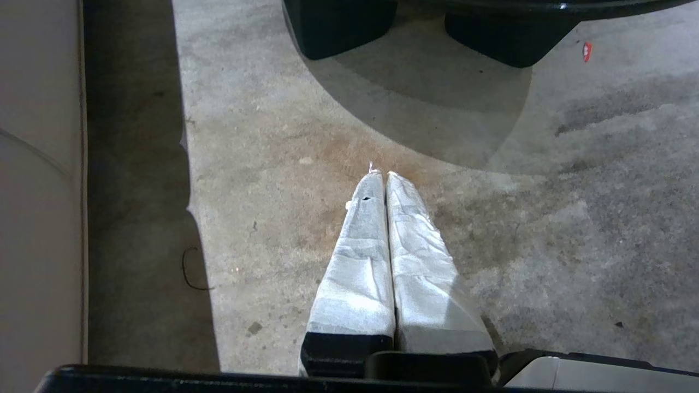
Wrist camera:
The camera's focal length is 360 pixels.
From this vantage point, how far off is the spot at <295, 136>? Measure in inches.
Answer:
30 inches
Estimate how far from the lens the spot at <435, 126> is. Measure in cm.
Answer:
79 centimeters
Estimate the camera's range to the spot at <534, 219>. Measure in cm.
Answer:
73 centimeters
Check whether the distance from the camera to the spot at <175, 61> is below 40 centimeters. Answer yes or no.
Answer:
no
